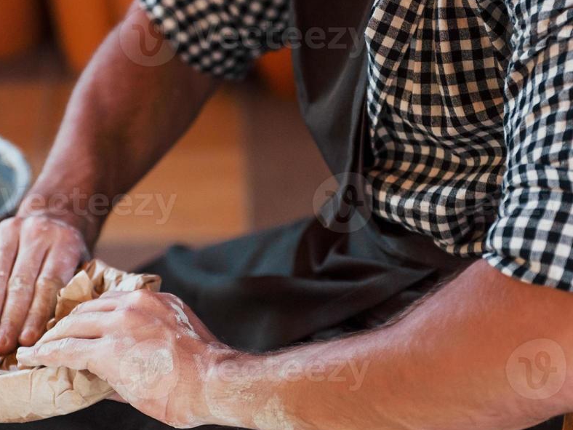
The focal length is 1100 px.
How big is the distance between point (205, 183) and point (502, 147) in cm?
167

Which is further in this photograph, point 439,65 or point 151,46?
point 151,46

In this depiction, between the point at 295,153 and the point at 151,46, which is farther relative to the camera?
the point at 295,153

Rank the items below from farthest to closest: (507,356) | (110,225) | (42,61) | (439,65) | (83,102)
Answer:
1. (42,61)
2. (110,225)
3. (83,102)
4. (439,65)
5. (507,356)

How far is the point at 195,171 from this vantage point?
2575mm

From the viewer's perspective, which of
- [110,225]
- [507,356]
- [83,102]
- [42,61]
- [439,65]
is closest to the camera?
[507,356]

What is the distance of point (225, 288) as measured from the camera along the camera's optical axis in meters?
1.07

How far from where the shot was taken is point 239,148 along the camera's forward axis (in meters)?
2.68

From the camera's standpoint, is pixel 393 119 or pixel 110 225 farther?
pixel 110 225

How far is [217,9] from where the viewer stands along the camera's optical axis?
1179mm

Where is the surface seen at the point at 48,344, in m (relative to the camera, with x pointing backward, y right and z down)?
(-0.83, -0.18, 0.10)

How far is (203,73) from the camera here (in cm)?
125

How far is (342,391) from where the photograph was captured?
76cm

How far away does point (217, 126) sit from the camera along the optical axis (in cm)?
280

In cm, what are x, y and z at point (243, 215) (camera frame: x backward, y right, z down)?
(-238, -9, 0)

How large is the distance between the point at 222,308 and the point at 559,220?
460 millimetres

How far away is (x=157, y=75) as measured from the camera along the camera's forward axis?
1225 mm

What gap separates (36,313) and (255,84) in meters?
2.09

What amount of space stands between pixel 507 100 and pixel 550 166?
0.09 metres

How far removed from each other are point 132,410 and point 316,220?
0.32 m

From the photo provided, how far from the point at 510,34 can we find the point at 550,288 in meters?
0.21

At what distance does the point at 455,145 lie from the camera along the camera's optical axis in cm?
91

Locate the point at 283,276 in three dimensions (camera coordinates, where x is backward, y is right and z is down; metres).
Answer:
(-1.03, 0.00, 0.06)
